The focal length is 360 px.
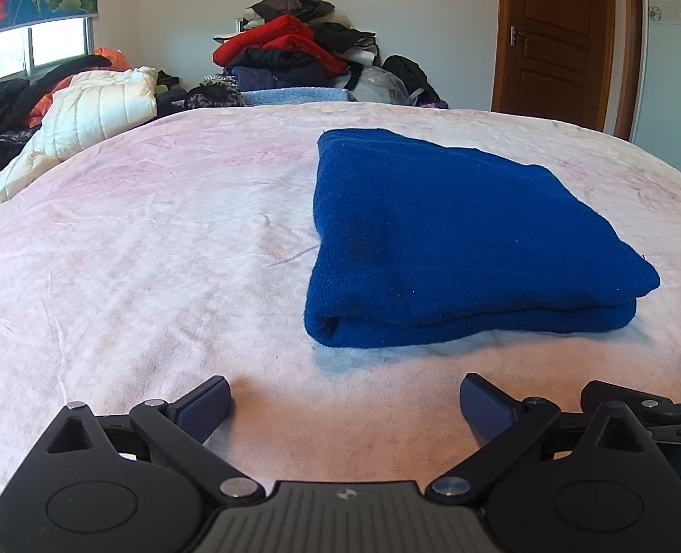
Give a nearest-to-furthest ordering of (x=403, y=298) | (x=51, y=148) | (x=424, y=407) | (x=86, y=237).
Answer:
(x=424, y=407) < (x=403, y=298) < (x=86, y=237) < (x=51, y=148)

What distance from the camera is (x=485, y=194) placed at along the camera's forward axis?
9.22 inches

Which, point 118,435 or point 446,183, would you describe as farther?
point 446,183

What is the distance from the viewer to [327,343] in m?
0.161

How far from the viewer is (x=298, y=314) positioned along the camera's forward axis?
0.185 m

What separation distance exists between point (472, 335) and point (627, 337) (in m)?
0.102

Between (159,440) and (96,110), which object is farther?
(96,110)

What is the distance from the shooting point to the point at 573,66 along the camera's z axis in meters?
1.804

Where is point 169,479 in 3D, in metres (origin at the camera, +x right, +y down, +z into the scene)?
(-0.033, 0.038, 0.056)

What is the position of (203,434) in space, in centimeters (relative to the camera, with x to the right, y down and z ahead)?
(-4.8, 5.4, 11.0)

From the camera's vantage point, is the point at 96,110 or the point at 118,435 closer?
the point at 118,435

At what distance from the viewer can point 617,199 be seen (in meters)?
0.338

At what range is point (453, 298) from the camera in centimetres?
16.1

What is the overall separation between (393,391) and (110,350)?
0.474 feet

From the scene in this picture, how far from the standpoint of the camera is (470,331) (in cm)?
16.8

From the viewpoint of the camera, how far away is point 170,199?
313 millimetres

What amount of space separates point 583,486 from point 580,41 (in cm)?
284.4

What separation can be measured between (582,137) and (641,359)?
68.2 cm

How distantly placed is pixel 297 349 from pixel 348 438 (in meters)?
0.051

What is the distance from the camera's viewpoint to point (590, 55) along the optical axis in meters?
1.715

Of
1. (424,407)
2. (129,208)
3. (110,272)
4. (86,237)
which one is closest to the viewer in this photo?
(424,407)

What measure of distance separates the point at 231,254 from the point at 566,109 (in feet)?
8.840

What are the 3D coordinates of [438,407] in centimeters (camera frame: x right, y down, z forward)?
(4.0, 5.4, 13.8)
